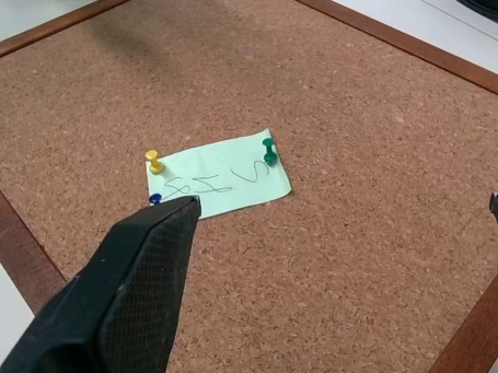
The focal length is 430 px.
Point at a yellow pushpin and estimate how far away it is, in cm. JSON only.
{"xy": [151, 155], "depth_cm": 23.7}
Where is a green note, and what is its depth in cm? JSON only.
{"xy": [227, 172], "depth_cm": 24.4}
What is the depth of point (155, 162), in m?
0.242
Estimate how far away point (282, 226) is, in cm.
22.0
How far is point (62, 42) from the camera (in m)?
0.338
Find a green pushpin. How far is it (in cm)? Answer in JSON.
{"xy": [270, 158], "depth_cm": 24.3}
